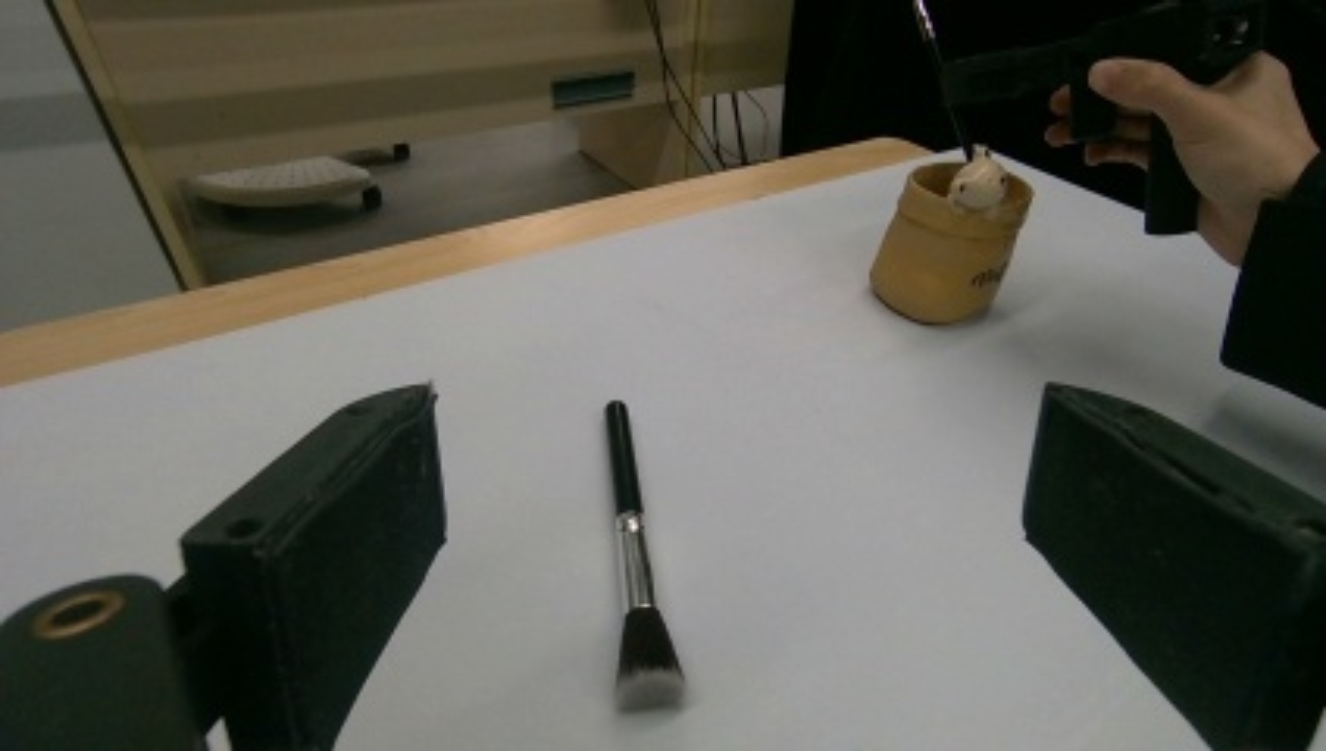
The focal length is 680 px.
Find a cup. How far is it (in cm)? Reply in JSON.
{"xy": [946, 245], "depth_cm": 39.0}
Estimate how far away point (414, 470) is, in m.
0.089
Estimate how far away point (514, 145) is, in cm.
225.5
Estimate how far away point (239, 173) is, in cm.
171.6
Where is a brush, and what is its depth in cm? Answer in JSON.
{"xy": [652, 680], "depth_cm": 22.2}
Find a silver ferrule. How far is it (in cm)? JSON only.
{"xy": [636, 577], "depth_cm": 25.8}
